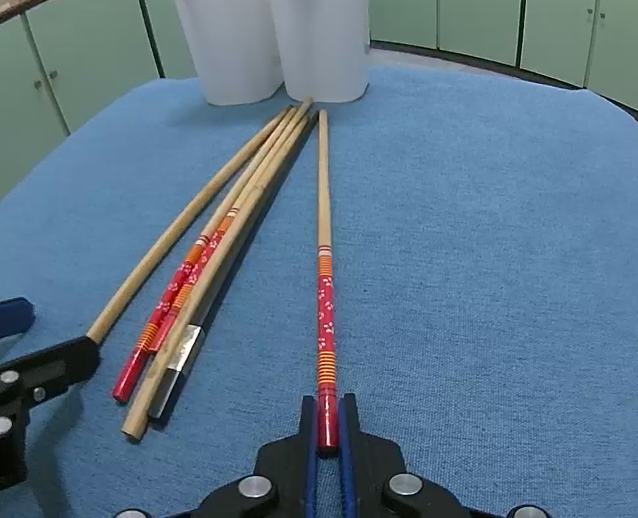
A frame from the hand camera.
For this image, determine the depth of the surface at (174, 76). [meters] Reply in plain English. The surface at (174, 76) lies at roughly 1.43 m from the camera.
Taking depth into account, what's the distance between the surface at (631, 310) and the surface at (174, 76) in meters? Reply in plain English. In the real scene, the surface at (631, 310) and the surface at (174, 76) are separated by 1.65 m, point to point.
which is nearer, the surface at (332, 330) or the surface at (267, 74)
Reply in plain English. Of the surface at (332, 330) and the surface at (267, 74), the one in front from the camera's view is the surface at (332, 330).
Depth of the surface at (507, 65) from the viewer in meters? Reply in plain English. Seen from the camera, the surface at (507, 65) lies at a depth of 1.77 m.
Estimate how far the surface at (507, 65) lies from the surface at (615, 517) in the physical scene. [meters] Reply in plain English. Measured in 3D, the distance from the surface at (615, 517) to the surface at (507, 65) is 2.20 m.
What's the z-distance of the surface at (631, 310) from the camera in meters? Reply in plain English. The camera sees the surface at (631, 310) at a depth of 0.14 m.
